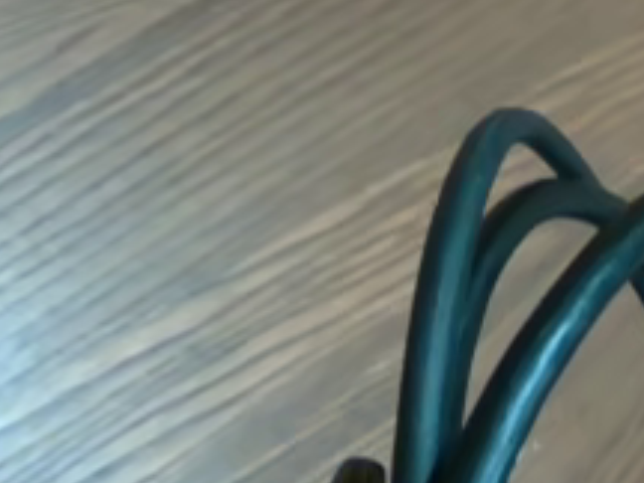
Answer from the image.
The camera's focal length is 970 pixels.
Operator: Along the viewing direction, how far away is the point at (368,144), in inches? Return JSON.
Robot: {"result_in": 17.9}
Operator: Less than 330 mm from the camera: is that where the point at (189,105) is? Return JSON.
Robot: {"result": false}
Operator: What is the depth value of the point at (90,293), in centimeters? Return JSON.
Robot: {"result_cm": 38.7}
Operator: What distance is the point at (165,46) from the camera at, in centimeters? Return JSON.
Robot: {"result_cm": 43.0}
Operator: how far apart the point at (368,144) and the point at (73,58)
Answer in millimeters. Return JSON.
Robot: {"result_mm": 135}
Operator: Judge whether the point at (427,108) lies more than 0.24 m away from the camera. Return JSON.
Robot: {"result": true}
